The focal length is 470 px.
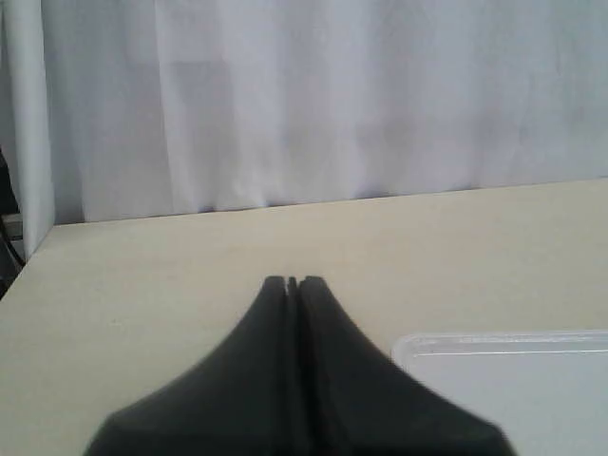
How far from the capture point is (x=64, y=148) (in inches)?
25.62

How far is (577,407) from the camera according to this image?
1.115ft

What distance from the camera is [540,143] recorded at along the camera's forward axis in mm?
680

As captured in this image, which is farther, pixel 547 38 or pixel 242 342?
pixel 547 38

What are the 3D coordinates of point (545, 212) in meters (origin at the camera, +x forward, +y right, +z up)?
(0.623, 0.321, -0.007)

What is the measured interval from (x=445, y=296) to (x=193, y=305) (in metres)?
0.257

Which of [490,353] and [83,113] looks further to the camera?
[83,113]

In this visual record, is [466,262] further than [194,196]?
No

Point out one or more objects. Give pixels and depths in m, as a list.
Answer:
- tray [513, 380]: 0.366 m

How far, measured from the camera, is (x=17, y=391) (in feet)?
1.314

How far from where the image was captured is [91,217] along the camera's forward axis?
68.9cm

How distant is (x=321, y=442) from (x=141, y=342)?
1.385 ft

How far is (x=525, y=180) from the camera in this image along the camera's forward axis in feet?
2.307

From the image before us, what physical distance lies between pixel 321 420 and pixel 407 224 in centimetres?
56.9

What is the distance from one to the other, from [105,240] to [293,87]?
12.82 inches

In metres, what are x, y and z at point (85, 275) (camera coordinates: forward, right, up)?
(0.557, -0.257, -0.082)

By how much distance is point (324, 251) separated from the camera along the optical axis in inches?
22.31

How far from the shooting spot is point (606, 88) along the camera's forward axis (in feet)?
2.123
